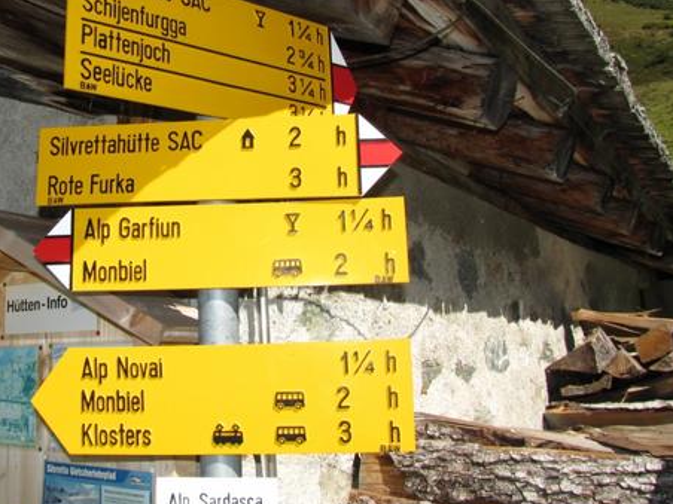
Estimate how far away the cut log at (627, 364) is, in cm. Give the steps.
Edge pixels: (616, 351), (645, 374)
True span ≈ 20.4 cm
Apparent span = √((645 - 616)² + (374 - 351)²) = 37 px
Focal length ≈ 820 px
Depth = focal length × true span / apparent span = 820 × 20.4 / 37 = 452.1 cm
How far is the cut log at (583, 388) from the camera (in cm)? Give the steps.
Edge pixels: (560, 395), (613, 381)
True span ≈ 31.8 cm
Apparent span = √((613 - 560)² + (395 - 381)²) = 55 px
Depth = focal length × true span / apparent span = 820 × 31.8 / 55 = 474.1 cm
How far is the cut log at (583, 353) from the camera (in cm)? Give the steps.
Edge pixels: (550, 371), (603, 329)
True span ≈ 38.3 cm
Apparent span = √((603 - 550)² + (371 - 329)²) = 68 px
Depth = focal length × true span / apparent span = 820 × 38.3 / 68 = 461.9 cm
